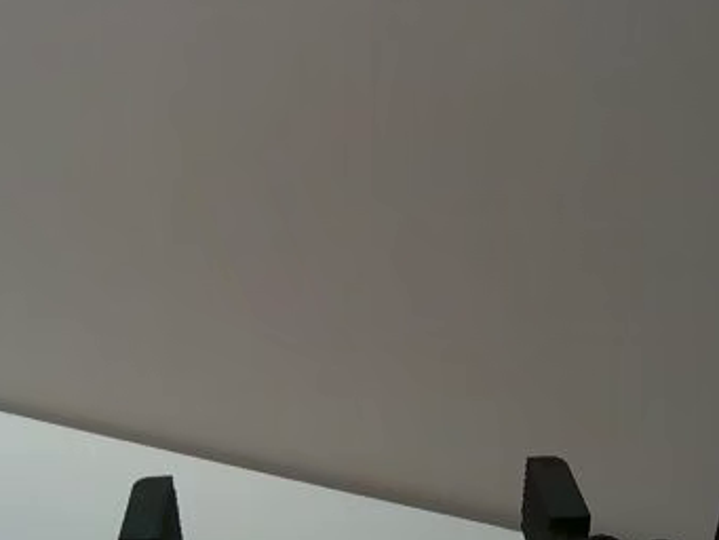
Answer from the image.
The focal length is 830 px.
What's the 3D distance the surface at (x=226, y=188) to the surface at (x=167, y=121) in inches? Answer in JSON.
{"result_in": 2.0}
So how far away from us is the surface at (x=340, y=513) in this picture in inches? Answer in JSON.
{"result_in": 18.2}
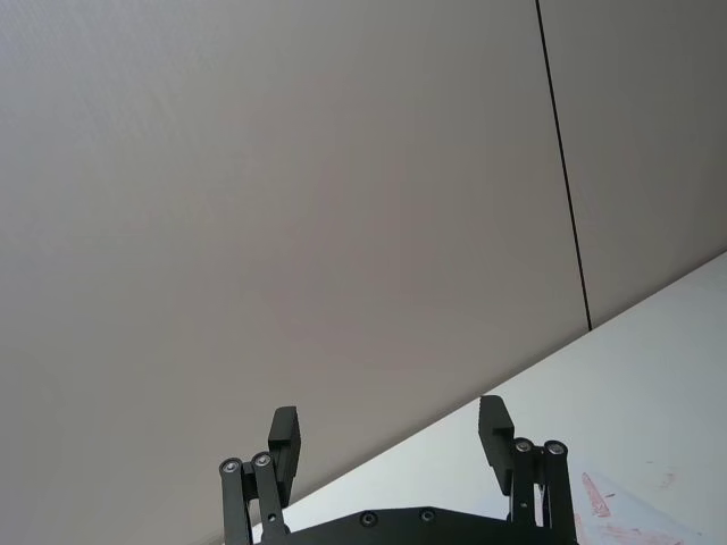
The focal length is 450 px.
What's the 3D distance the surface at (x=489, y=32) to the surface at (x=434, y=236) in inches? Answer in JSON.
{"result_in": 8.4}
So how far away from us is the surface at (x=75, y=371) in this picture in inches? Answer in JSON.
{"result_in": 13.1}
